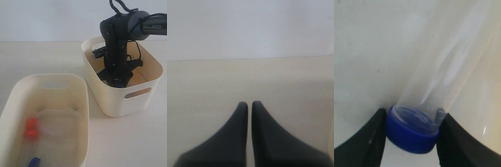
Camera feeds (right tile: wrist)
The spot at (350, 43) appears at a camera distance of 0.097 metres.
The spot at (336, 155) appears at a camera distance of 0.065 metres.
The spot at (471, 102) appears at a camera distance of 0.117 metres.
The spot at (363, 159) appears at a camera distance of 0.063 metres.
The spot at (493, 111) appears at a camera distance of 0.123 metres.
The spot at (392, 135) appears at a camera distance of 0.097 metres.
